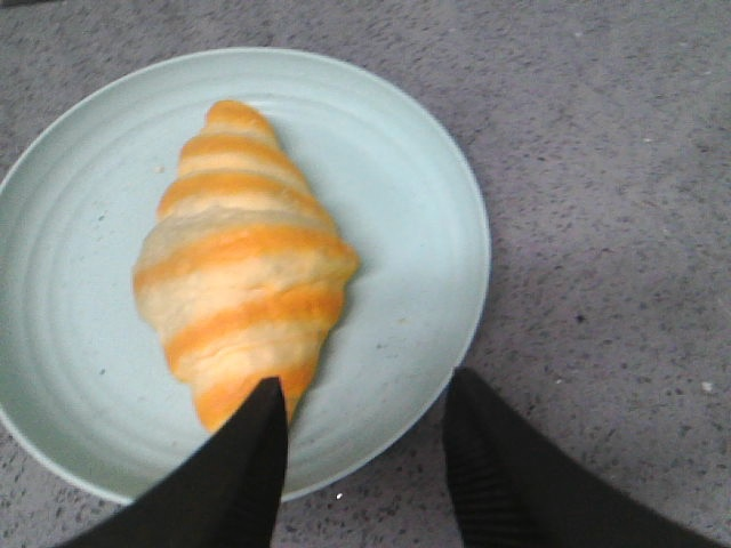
Let me know the depth of the spot at column 347, row 397. Use millimeters. -> 222
I'd like to know how much farther the pale teal plate seen at column 399, row 171 is than the bread seen at column 242, row 285 from where the camera is. Use millimeters. -> 71
Is the gap between the camera and the spot at column 87, row 184 smaller than 500 millimeters? Write 1 for yes and 0 for no. -> 1
Are the camera and the spot at column 666, row 454 less than 90 millimeters apart? Write 1 for yes and 0 for no. -> 0
